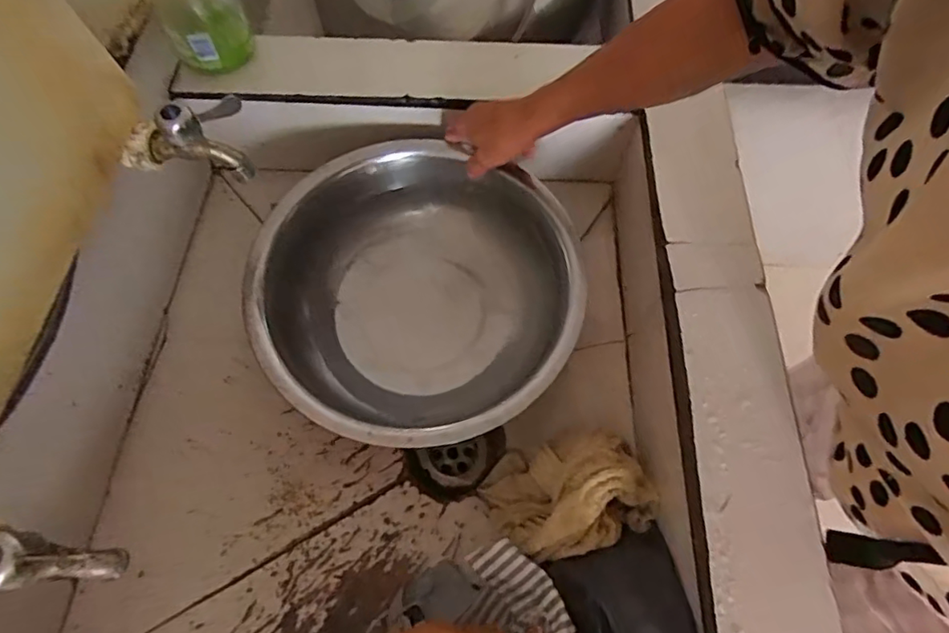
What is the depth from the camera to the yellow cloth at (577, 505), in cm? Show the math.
Edges: (492, 520), (647, 475)
Physical span parallel to the image plane: about 15.0 cm
Span in pixels = sqrt((647 - 492)^2 + (520 - 475)^2) = 161 px
Focal length: about 570 px
Distance from the camera = focal length * physical span / span in pixels = 570 * 15.0 / 161 = 53.1 cm
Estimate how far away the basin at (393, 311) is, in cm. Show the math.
Edges: (243, 292), (585, 292)
Physical span parallel to the image plane: about 37.6 cm
Span in pixels = 585 - 243 = 342 px
Distance from the camera = focal length * physical span / span in pixels = 570 * 37.6 / 342 = 62.7 cm
